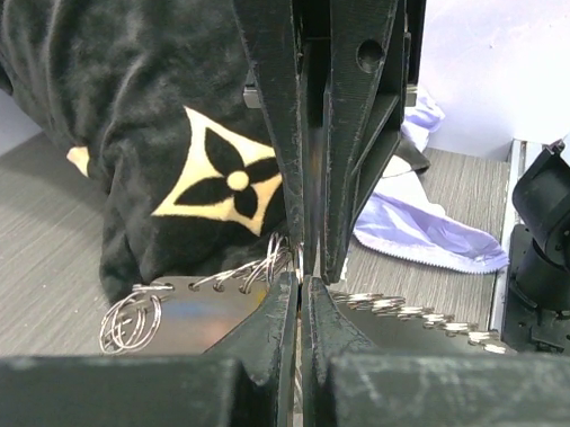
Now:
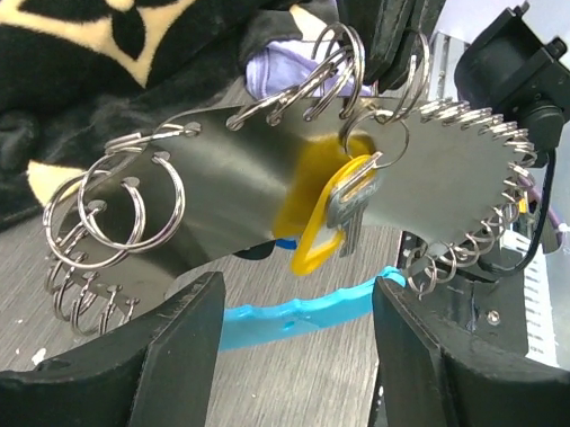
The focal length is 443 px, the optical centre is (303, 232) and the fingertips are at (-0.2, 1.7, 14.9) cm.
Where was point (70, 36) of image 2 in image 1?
[206, 214]
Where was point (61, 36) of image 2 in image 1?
[201, 216]
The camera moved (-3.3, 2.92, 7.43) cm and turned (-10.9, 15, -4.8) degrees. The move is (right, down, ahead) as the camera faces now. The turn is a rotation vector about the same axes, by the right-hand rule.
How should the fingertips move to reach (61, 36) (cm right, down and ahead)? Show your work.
Same point in image 1: (201, 216)
Lens distortion: small
Corrected for the turn = (201, 216) rotated by (10.9, -15, 4.8) degrees = (68, 108)
Parallax in y = 108 - 36 = 72 px
Pixels from centre = 108 - 232 = -124 px
Depth = (focal length * move down - pixels from centre * move ahead) / parallax = (443 * 2.92 - (-124) * 7.43) / 72 = (1293.56 - (-921.32)) / 72 = 2214.88 / 72 = 30.8 cm
Right of the camera ~ -17.1 cm
Down from the camera ~ -13.8 cm
Offset = (right, down, depth) - fingertips = (-17.1, -13.8, 30.8) - (-0.2, 1.7, 14.9) = (-16.9, -15.5, 15.9) cm
Between the fingers? no
